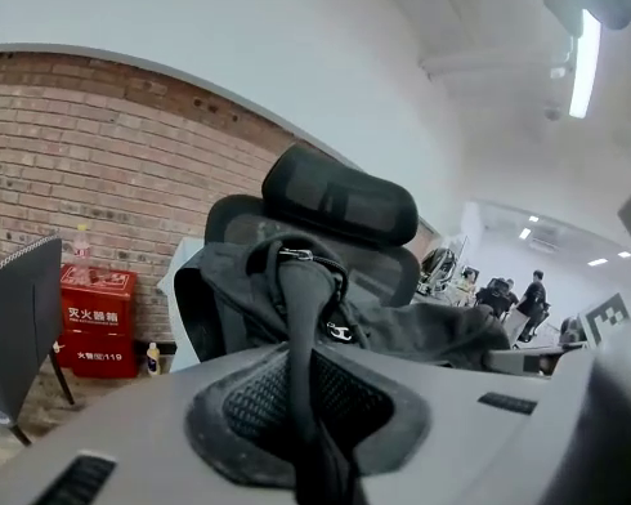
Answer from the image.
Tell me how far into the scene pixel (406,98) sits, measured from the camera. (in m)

1.250 m

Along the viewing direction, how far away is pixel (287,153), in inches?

13.1 in

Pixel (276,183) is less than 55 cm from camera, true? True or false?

true

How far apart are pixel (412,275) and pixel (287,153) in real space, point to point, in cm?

41.0 cm

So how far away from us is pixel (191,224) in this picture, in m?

0.792 m

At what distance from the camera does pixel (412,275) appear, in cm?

47.5 cm

